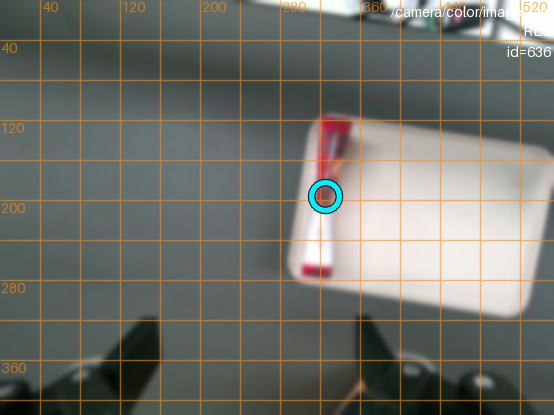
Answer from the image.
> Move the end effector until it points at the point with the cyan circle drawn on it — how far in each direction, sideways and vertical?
Right: 7.1 centimeters, then up: 2.7 centimeters.
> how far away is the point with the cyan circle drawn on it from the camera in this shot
Around 42.7 centimeters.
